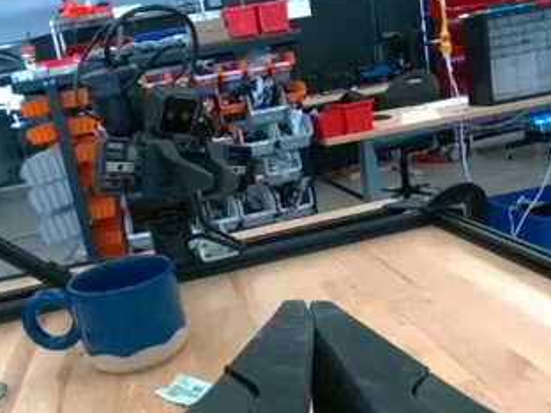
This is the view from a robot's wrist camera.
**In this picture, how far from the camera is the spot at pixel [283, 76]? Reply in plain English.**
The depth is 226.5cm.

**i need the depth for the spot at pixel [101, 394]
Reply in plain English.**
I'd estimate 49.6cm.

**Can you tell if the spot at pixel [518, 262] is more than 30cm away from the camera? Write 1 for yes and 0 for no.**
1

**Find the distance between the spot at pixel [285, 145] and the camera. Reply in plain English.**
Maybe 224.2cm.

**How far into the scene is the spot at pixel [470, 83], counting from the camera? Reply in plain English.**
Depth: 253.2cm.

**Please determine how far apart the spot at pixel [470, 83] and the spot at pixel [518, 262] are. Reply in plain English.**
Best guess: 206.5cm.

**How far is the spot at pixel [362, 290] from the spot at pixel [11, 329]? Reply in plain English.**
Just about 42.7cm.

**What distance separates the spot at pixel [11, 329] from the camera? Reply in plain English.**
Approximately 68.2cm.

